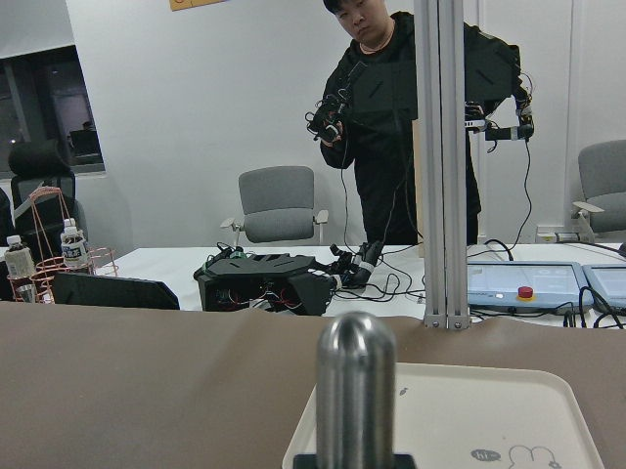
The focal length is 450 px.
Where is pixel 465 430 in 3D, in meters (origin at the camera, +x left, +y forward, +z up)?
(-0.167, 0.499, -0.218)

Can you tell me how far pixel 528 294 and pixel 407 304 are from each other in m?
0.256

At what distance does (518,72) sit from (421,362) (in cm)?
87.7

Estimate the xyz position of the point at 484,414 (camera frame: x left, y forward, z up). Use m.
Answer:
(-0.195, 0.518, -0.208)

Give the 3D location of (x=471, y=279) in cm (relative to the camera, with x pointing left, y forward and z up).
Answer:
(-37.1, 106.4, -11.0)

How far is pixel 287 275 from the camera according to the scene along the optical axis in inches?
38.14

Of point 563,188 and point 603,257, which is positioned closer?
point 603,257

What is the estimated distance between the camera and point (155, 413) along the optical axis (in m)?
0.590

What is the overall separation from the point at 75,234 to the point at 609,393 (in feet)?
4.064

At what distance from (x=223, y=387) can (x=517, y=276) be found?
0.741 metres

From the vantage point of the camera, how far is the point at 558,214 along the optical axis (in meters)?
2.447

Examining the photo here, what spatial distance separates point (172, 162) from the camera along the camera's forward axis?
294.9 centimetres

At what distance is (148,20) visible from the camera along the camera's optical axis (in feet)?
8.872

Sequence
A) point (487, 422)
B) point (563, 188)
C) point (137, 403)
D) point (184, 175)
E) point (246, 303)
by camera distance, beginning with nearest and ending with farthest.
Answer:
point (487, 422), point (137, 403), point (246, 303), point (563, 188), point (184, 175)

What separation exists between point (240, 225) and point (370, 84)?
1554mm

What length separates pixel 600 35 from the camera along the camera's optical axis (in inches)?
85.19

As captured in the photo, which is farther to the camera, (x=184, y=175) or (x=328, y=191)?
(x=184, y=175)

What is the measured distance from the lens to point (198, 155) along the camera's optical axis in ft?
9.487

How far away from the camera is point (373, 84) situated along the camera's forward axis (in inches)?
48.29

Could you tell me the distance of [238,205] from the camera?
292.9cm

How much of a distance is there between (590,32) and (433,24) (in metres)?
2.087

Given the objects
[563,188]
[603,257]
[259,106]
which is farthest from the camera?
[259,106]

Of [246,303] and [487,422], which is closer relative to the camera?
[487,422]
